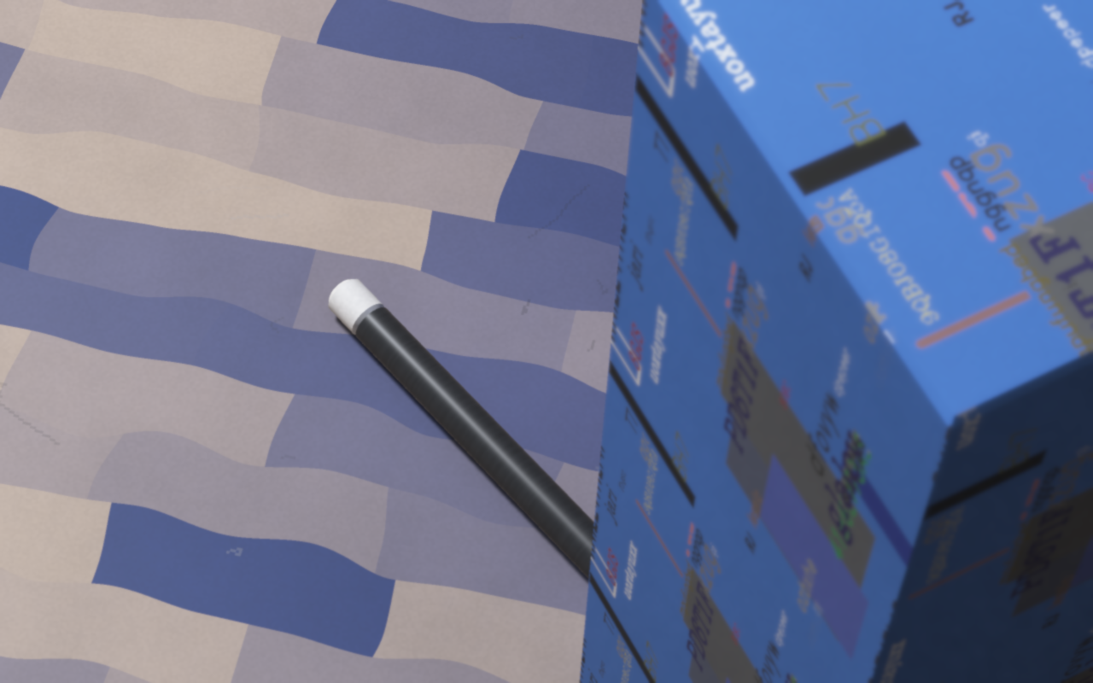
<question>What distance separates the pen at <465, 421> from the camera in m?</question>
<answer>Roughly 0.495 meters from the viewpoint.</answer>
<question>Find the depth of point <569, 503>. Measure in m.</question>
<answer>I'd say 0.488 meters.</answer>
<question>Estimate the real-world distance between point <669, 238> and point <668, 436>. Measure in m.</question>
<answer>0.040 meters</answer>
